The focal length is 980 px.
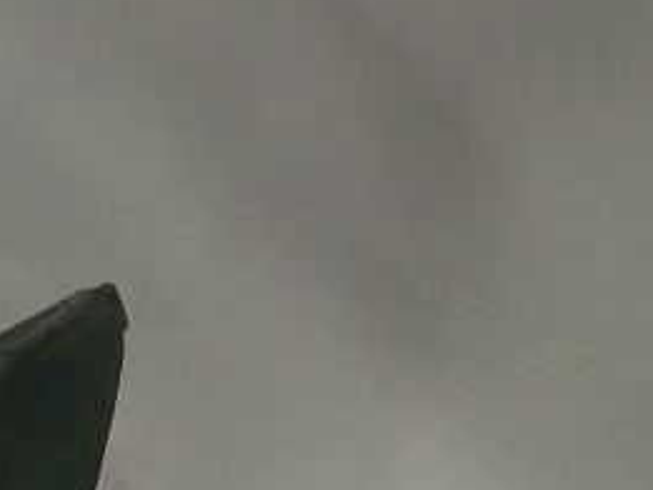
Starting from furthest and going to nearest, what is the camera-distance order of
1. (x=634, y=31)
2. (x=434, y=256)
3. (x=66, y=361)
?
1. (x=434, y=256)
2. (x=634, y=31)
3. (x=66, y=361)

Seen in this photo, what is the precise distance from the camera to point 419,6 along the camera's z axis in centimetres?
21.5

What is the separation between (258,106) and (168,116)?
0.022 m

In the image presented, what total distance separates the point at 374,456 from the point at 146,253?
0.245 feet

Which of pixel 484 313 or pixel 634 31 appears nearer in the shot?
pixel 634 31

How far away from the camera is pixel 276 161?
230 millimetres

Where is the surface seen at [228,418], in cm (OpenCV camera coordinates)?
(-2.4, 4.3, 25.0)

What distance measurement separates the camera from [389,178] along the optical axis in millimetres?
227

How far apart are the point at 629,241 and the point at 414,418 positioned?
0.067m

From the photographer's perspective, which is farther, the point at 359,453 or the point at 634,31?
the point at 359,453

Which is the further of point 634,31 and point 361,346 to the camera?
point 361,346

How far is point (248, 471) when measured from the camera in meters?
0.253

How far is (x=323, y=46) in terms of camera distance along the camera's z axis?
0.221m

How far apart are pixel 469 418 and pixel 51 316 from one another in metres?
0.132

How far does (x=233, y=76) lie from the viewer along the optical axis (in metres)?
0.227

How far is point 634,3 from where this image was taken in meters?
0.207

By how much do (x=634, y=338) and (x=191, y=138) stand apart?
0.114m

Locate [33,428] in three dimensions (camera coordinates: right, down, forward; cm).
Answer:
(-3.4, 2.1, 11.8)

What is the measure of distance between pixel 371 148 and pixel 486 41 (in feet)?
0.118

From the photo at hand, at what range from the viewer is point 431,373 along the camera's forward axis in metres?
0.237

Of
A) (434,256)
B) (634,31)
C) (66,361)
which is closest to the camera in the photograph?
(66,361)

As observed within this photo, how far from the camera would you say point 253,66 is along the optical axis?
22.6 cm

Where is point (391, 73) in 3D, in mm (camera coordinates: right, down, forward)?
(15, -39, 220)
